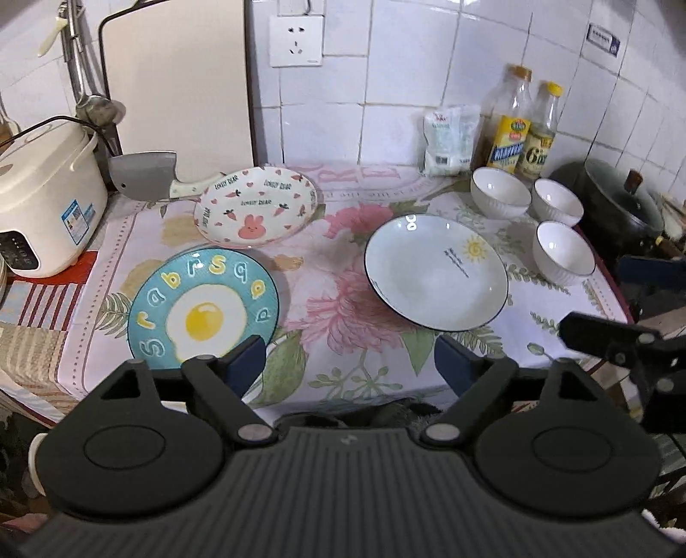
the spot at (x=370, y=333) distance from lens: 38.9 centimetres.
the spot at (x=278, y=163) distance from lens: 62.1 centimetres.
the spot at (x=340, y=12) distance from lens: 40.2 centimetres.
